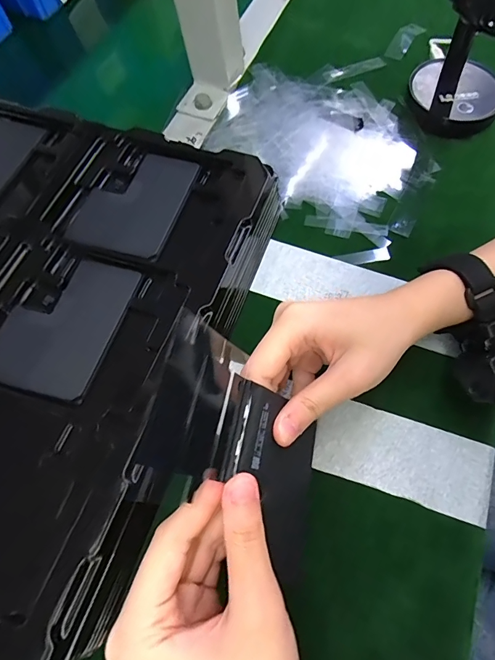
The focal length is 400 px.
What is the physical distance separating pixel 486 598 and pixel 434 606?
23.5 centimetres

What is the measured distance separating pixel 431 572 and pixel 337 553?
57mm

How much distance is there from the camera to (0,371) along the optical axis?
0.878ft

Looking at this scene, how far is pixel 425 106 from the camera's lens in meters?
0.35

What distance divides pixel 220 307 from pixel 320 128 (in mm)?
229

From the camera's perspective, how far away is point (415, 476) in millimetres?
248

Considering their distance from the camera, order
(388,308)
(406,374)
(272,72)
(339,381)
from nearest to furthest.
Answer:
(339,381) → (388,308) → (406,374) → (272,72)

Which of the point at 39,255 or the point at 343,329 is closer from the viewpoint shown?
the point at 343,329

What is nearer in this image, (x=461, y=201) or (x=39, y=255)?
(x=39, y=255)

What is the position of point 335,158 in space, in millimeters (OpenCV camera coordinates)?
(85, -158, 362)

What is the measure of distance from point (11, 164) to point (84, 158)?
5.5 cm

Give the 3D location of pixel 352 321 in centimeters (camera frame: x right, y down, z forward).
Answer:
(6.1, -0.4, 21.6)

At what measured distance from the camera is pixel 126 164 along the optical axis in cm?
32.5

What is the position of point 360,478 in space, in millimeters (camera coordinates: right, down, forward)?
(76, 97, 254)

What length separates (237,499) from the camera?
17.9 centimetres

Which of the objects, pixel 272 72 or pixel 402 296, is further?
pixel 272 72

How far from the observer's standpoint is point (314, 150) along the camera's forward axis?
36.8 cm

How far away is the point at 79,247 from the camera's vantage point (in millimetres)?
298

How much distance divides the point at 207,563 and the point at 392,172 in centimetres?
33.5

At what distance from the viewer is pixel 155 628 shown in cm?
16.5

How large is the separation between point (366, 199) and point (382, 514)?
25.4 cm

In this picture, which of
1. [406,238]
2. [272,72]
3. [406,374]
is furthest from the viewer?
[272,72]

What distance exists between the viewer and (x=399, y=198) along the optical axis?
0.34 metres
